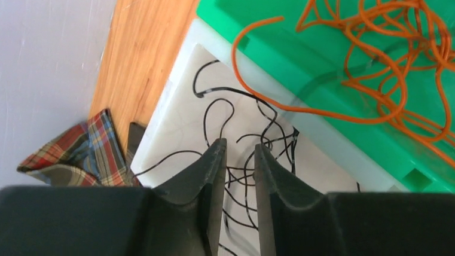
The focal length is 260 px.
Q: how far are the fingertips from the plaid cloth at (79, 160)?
My estimate: 31.5 centimeters.
